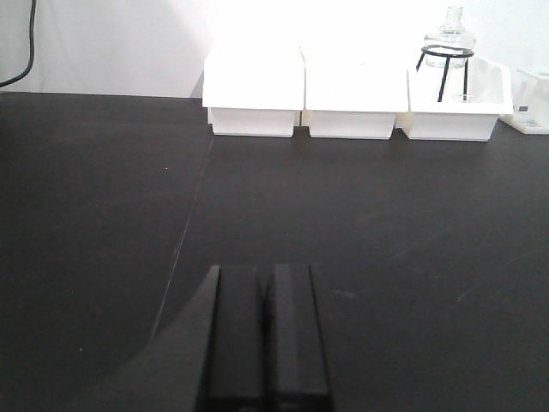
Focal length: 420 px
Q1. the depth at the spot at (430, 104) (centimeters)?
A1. 63.9 centimetres

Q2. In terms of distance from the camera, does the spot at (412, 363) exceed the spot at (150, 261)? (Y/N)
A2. N

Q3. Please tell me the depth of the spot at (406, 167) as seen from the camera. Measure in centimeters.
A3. 58.9 centimetres

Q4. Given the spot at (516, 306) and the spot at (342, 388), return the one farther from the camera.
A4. The spot at (516, 306)

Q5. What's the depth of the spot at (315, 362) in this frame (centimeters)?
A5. 7.7 centimetres

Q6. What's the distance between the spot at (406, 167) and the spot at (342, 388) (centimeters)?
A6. 55.2 centimetres

